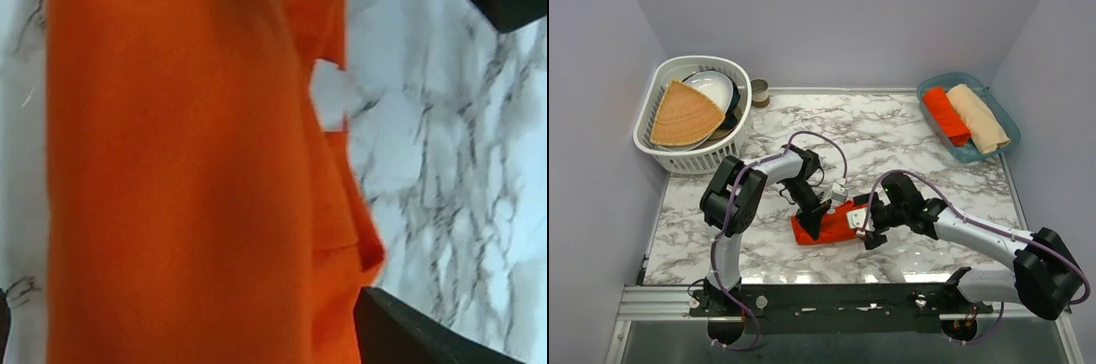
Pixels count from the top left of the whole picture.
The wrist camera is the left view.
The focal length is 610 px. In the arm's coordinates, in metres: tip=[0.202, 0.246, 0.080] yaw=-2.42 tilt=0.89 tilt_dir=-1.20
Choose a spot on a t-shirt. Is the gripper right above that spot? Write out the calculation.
T-shirt: pixel (186, 205)
Spot straight below the gripper: (164, 296)
Error right in the picture ~ 0.006 m
Error up in the picture ~ 0.024 m
Picture right, in the arm's axes = (cos(yaw), sin(yaw)) = (cos(-2.42), sin(-2.42)) = (-0.751, -0.661)
Picture up, in the arm's axes = (-sin(yaw), cos(yaw)) = (0.661, -0.751)
Move = error right * picture right + error up * picture up = 0.006 * (-0.751, -0.661) + 0.024 * (0.661, -0.751) = (0.011, -0.022) m
New position = tip + move = (0.202, 0.246) + (0.011, -0.022) = (0.213, 0.224) m
Length of the move = sqrt(0.011**2 + (-0.022)**2) = 0.025 m
Lined up (within 0.02 m)? 0.025 >= 0.02, so no
